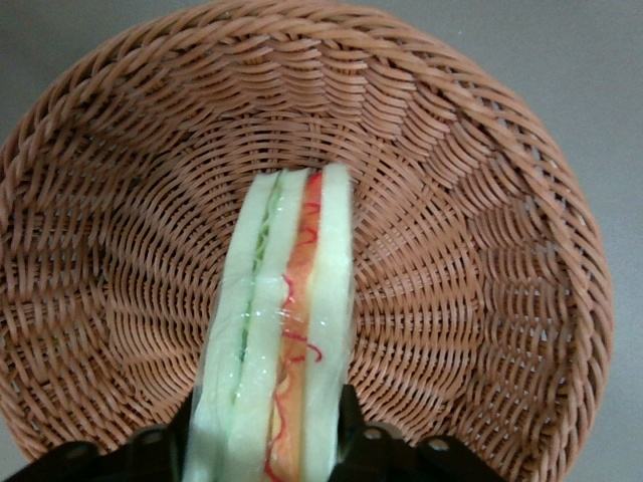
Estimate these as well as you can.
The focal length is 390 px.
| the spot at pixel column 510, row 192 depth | 0.16 meters |
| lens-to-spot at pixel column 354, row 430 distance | 0.12 meters |
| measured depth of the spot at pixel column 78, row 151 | 0.18 meters |
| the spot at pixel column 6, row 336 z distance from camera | 0.19 meters |
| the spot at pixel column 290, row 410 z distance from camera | 0.13 meters |
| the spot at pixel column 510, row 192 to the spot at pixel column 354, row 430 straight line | 0.12 meters |
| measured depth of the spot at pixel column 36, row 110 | 0.17 meters |
